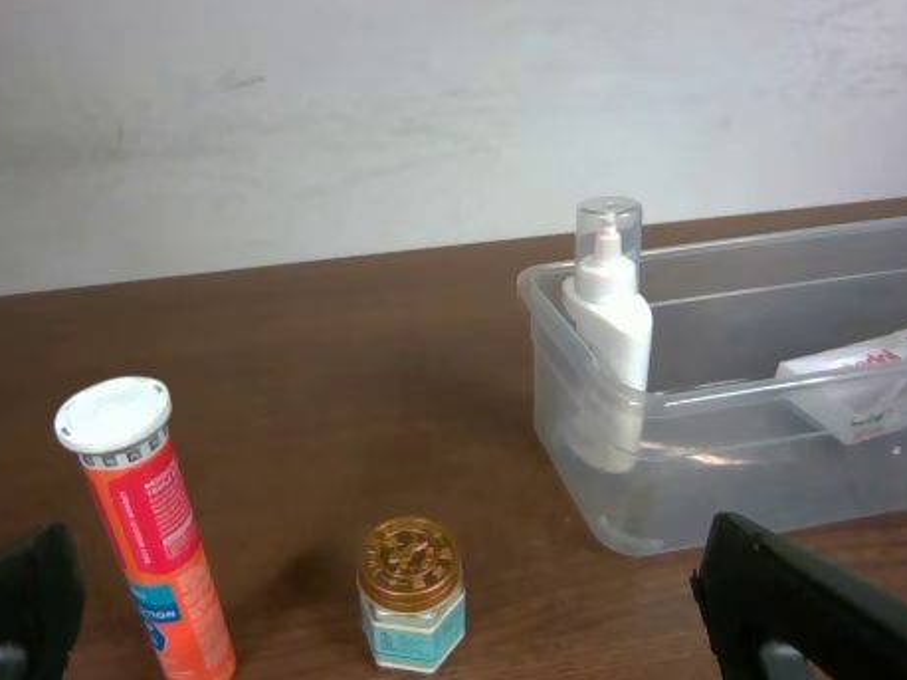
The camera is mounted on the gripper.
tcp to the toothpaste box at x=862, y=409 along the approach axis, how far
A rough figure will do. 6 in
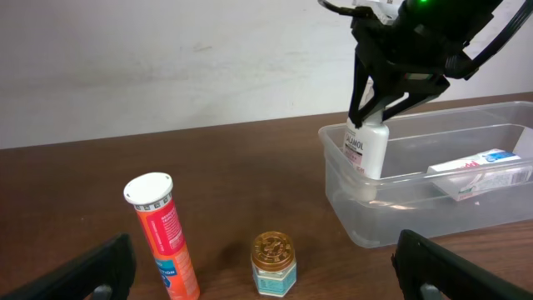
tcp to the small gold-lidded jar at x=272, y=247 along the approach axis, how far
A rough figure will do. 4 in
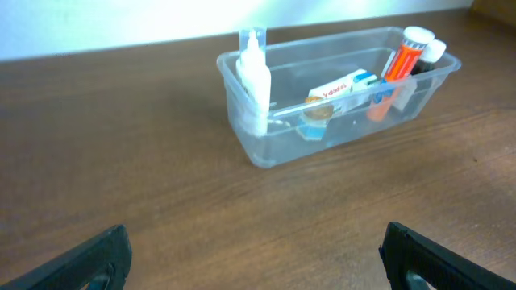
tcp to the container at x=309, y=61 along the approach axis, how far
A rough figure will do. 14 in
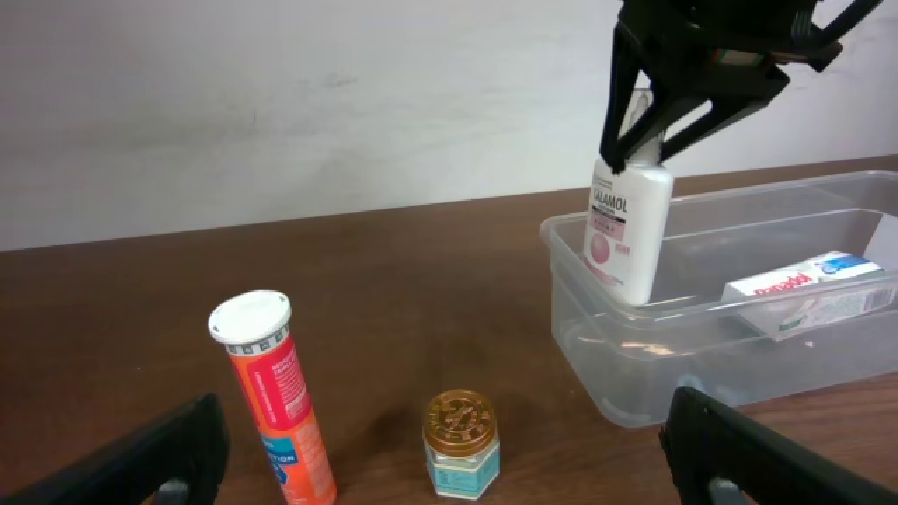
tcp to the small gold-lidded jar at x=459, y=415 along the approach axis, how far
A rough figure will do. 4 in
